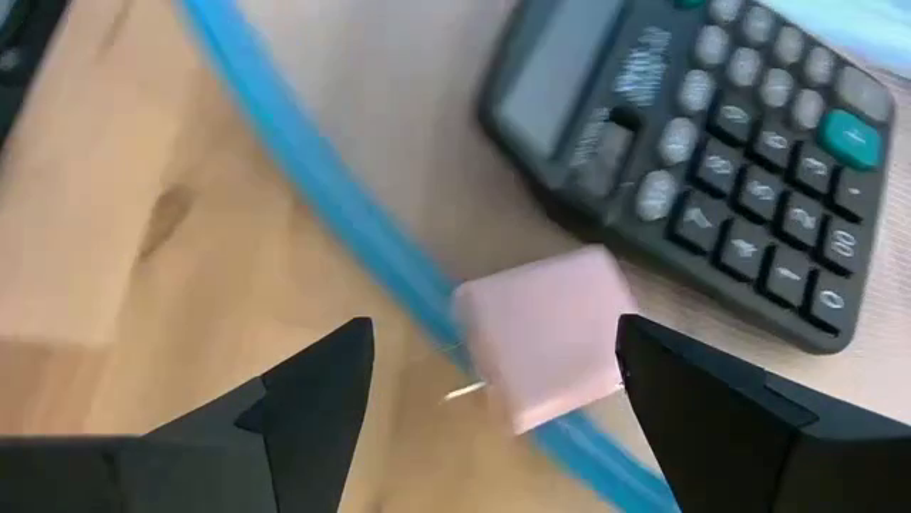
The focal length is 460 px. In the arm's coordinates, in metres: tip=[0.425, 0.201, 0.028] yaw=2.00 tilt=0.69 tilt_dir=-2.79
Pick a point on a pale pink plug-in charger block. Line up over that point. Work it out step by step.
Pale pink plug-in charger block: at (548, 335)
Spot straight below the gripper: (490, 348)
Error right in the picture ≈ 0.017 m
Error up in the picture ≈ 0.004 m
Picture right, in the arm's axes = (cos(yaw), sin(yaw)) = (cos(2.00), sin(2.00)) = (-0.416, 0.909)
Picture up, in the arm's axes = (-sin(yaw), cos(yaw)) = (-0.909, -0.416)
Move = error right · picture right + error up · picture up = 0.017 · (-0.416, 0.909) + 0.004 · (-0.909, -0.416) = (-0.011, 0.014) m
New position = tip + move = (0.425, 0.201) + (-0.011, 0.014) = (0.414, 0.215) m
Distance to move = √((-0.011)² + 0.014²) = 0.018 m
Lined up to begin with (within 0.02 m)? 0.018 < 0.02, so yes
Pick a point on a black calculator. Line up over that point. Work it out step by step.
Black calculator: at (712, 158)
Spot straight below the gripper: (490, 348)
Error right in the picture ≈ 0.077 m
Error up in the picture ≈ 0.065 m
Picture right, in the arm's axes = (cos(yaw), sin(yaw)) = (cos(2.00), sin(2.00)) = (-0.416, 0.909)
Picture up, in the arm's axes = (-sin(yaw), cos(yaw)) = (-0.909, -0.416)
Move = error right · picture right + error up · picture up = 0.077 · (-0.416, 0.909) + 0.065 · (-0.909, -0.416) = (-0.091, 0.043) m
New position = tip + move = (0.425, 0.201) + (-0.091, 0.043) = (0.334, 0.244) m
Distance to move = √((-0.091)² + 0.043²) = 0.101 m
Lined up to begin with (within 0.02 m)? 0.101 ≥ 0.02, so no
